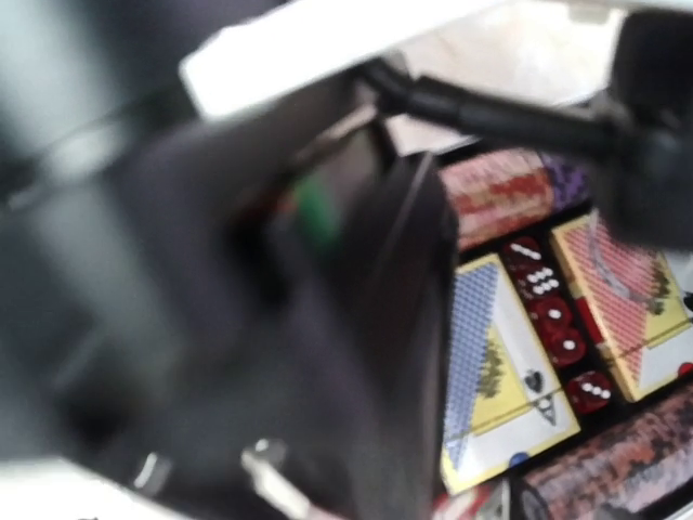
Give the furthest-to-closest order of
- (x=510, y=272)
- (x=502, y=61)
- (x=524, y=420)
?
(x=502, y=61), (x=510, y=272), (x=524, y=420)

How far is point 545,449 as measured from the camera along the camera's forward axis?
0.747ft

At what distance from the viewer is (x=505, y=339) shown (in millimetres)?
240

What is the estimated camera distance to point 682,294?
24.6cm

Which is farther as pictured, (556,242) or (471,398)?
(556,242)

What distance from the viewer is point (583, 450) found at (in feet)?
0.736

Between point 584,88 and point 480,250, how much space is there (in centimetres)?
14.0

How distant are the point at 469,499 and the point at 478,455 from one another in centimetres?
1.9

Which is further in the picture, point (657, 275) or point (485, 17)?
point (485, 17)

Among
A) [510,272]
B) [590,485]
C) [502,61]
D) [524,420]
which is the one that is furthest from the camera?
[502,61]

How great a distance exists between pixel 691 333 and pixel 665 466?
7.1 centimetres

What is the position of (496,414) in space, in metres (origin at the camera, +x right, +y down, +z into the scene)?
(0.068, 0.067, 0.231)

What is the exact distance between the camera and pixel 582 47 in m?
0.317

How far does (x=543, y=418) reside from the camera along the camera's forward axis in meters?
0.231

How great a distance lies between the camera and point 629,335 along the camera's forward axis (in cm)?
24.3

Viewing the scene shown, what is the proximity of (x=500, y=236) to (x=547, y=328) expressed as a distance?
49 mm

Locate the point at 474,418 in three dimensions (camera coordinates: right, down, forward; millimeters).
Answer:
(58, 68, 230)

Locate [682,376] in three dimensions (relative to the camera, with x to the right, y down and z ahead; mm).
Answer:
(166, 56, 240)

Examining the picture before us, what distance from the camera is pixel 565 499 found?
207 millimetres

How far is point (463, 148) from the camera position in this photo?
259mm

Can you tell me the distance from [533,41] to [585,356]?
19.3cm

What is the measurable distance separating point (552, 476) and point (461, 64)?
0.226m

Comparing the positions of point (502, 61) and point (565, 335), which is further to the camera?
point (502, 61)
